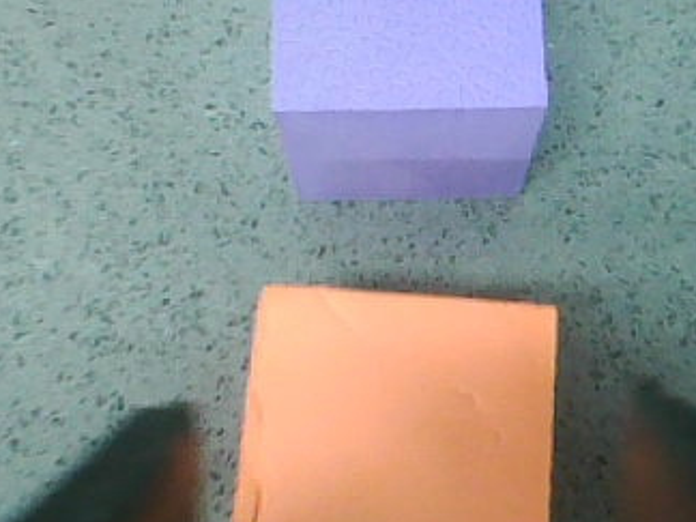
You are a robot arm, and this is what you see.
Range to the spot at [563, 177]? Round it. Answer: around 11 inches
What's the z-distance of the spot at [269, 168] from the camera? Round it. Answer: around 11 inches
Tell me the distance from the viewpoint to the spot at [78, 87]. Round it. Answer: around 12 inches
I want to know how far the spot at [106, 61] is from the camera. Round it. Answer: around 12 inches
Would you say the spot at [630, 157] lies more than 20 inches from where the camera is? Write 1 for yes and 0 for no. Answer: 0
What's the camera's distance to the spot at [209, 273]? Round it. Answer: around 11 inches
